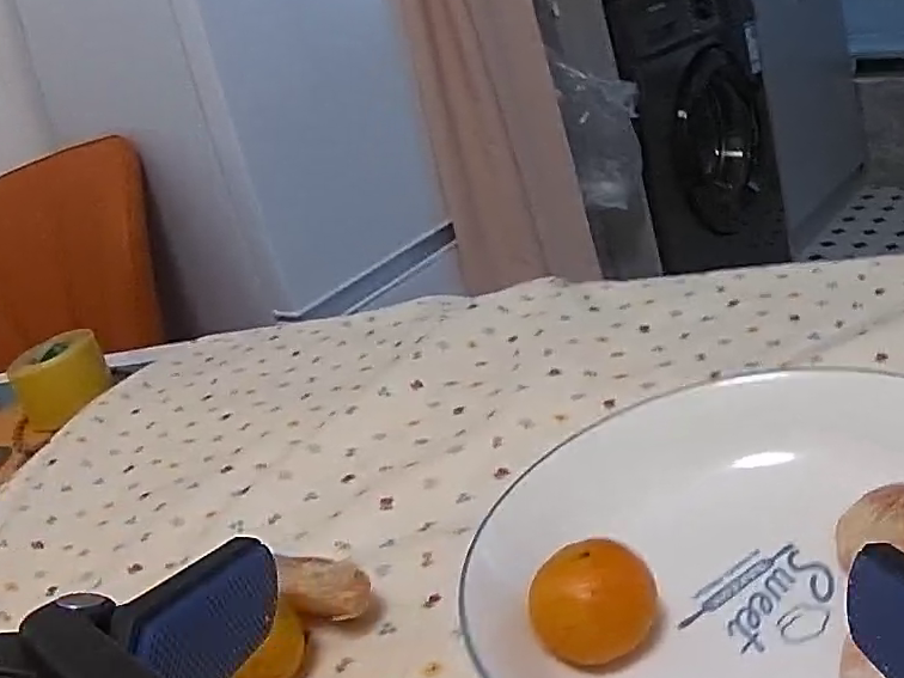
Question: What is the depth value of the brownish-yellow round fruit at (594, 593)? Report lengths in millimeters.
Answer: 275 millimeters

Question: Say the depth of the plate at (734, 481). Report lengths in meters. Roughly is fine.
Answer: 0.35 meters

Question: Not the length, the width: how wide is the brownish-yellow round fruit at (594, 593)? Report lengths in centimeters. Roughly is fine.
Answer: 4 centimeters

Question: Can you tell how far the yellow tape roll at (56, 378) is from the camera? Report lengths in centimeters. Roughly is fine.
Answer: 60 centimeters

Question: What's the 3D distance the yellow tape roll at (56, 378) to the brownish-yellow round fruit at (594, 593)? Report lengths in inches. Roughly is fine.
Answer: 20 inches

